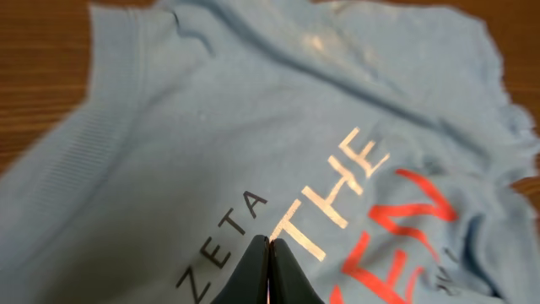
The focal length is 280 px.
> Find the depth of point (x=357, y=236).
~16.6 cm
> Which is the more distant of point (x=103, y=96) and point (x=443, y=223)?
point (x=443, y=223)
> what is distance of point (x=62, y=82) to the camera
~13.6 cm
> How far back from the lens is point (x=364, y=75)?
~20.5 cm
